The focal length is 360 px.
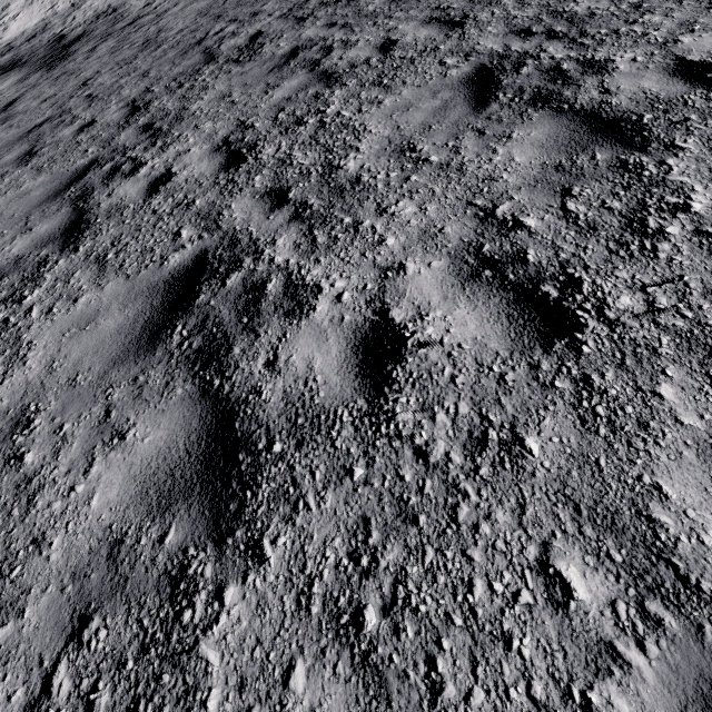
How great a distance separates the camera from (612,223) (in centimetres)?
251

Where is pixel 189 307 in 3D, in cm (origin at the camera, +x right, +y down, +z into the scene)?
(-140, -41, 299)

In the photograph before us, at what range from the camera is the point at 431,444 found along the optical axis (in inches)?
74.6

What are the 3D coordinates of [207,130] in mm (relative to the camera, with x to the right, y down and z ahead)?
(-2184, -3312, 5234)

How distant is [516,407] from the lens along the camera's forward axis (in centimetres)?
191

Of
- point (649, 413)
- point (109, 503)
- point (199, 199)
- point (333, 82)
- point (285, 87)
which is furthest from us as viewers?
point (285, 87)

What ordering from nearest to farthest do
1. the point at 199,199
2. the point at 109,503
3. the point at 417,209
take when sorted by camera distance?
1. the point at 109,503
2. the point at 417,209
3. the point at 199,199

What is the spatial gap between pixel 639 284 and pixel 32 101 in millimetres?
13912

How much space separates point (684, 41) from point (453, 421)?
493 centimetres

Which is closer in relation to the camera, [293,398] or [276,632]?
[276,632]

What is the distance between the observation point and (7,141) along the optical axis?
7559 mm

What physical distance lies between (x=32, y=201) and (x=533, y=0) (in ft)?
26.1

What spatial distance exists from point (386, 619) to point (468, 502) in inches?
24.2

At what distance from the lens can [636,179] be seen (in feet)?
8.84

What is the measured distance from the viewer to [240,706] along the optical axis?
1452 mm

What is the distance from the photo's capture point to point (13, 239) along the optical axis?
15.0 ft

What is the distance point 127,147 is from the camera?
5.61m

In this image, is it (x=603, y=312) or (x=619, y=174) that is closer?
(x=603, y=312)

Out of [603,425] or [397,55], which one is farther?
[397,55]

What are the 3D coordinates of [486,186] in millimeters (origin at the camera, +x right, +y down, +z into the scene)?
(1119, -1452, 3047)

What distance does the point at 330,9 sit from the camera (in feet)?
25.1

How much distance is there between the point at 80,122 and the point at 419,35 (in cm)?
666

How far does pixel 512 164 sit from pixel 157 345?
338 cm
